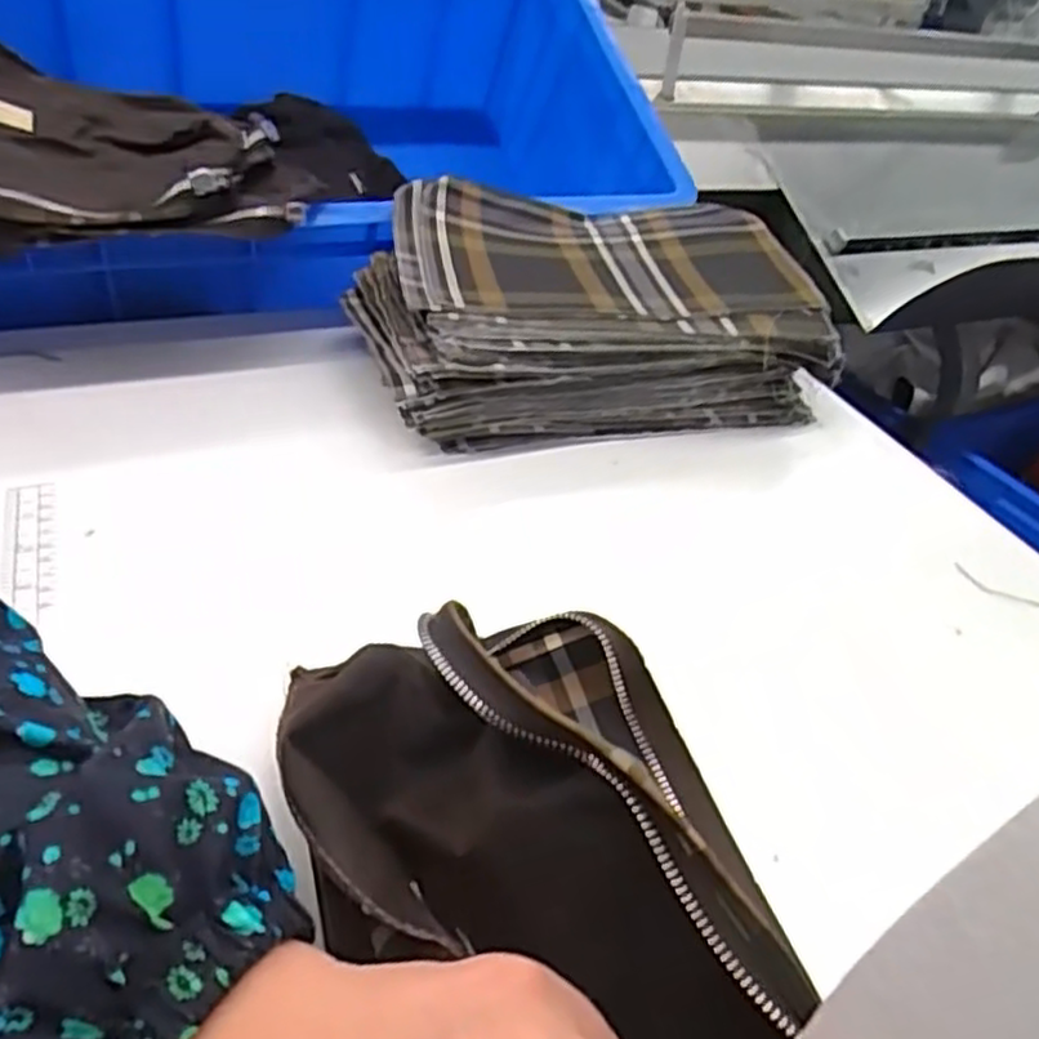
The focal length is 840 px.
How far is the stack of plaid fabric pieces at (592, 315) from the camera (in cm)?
56.6
